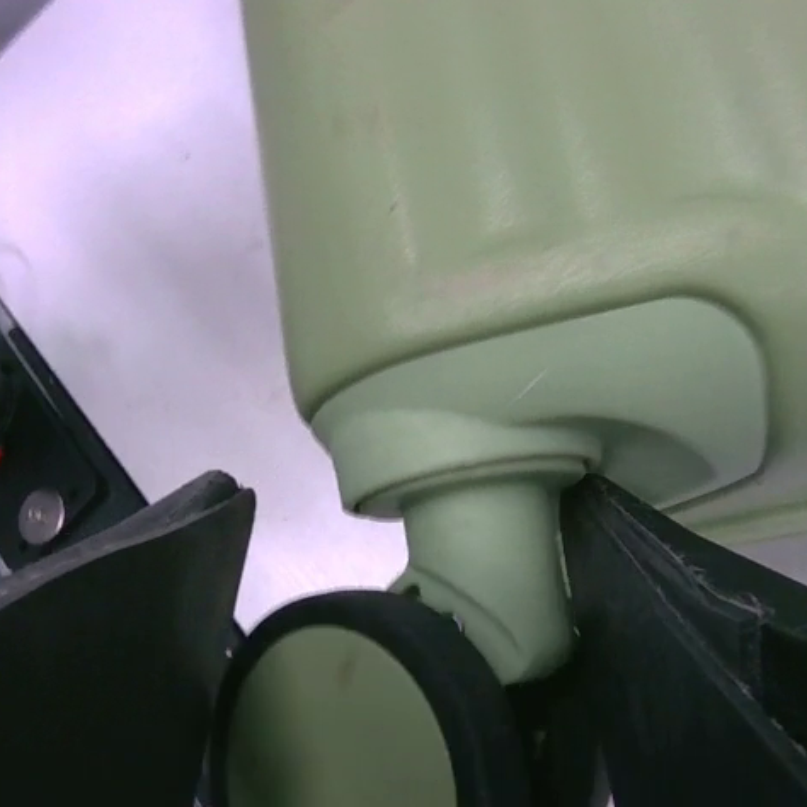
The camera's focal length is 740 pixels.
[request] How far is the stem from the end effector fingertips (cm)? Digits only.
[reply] 4.0
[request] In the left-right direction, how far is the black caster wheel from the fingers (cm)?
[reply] 0.5 to the left
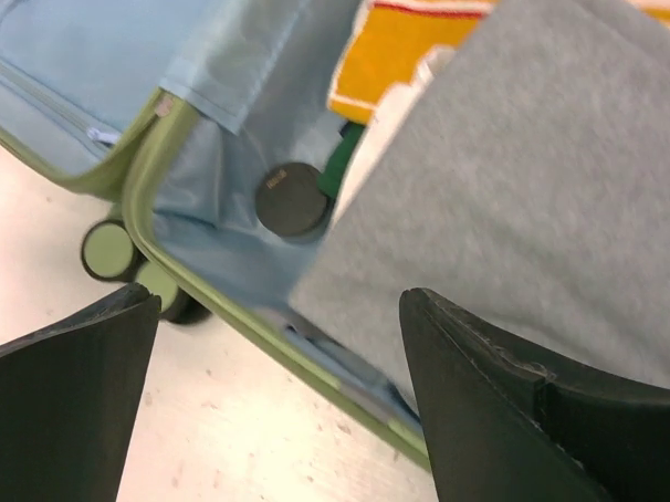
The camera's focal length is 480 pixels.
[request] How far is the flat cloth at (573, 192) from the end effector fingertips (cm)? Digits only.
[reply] 19.2
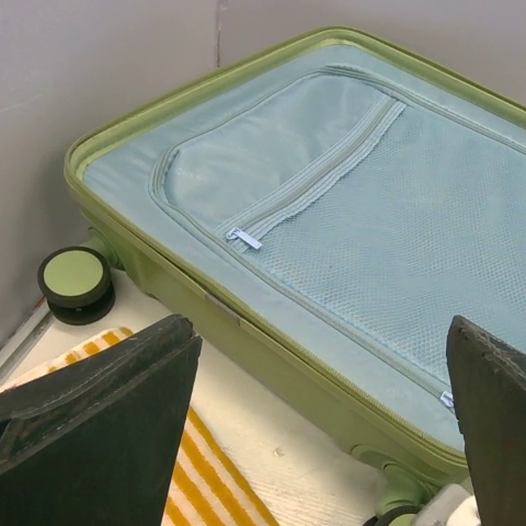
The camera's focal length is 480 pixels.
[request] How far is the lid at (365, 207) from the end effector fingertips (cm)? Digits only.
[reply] 32.2
